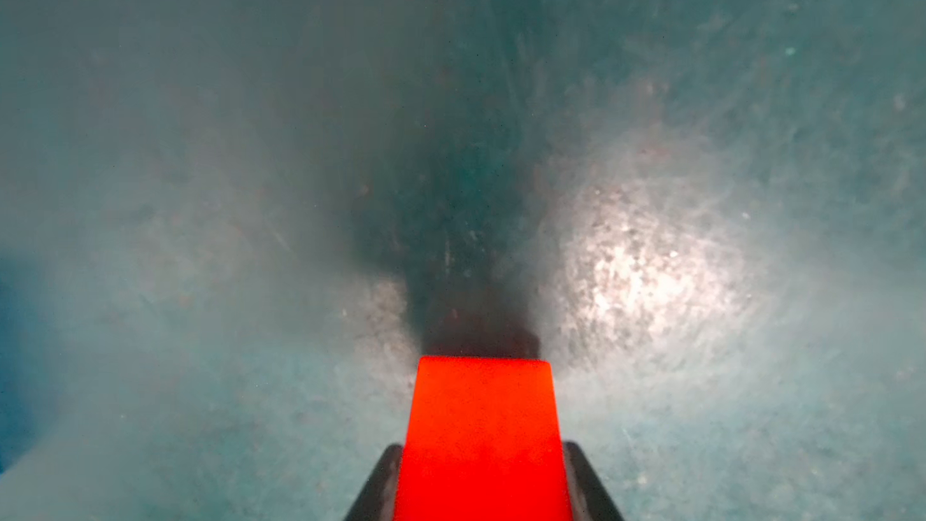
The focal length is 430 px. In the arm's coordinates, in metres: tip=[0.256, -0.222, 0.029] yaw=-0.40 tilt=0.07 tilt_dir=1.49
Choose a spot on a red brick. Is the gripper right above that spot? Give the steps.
Red brick: at (481, 406)
Where the gripper would land: (482, 479)
Offset right in the picture: about 0.000 m
Offset up in the picture: about 0.015 m
Picture right, in the arm's axes = (cos(yaw), sin(yaw)) = (cos(-0.40), sin(-0.40)) = (0.921, -0.389)
Picture up, in the arm's axes = (-sin(yaw), cos(yaw)) = (0.389, 0.921)
Move = offset right * picture right + offset up * picture up = 0.000 * (0.921, -0.389) + 0.015 * (0.389, 0.921) = (0.006, 0.014) m
Target = tip + move = (0.256, -0.222) + (0.006, 0.014) = (0.262, -0.208) m
Distance to move = sqrt(0.006^2 + 0.014^2) = 0.015 m
Lined up (within 0.02 m)? 0.015 < 0.02, so yes
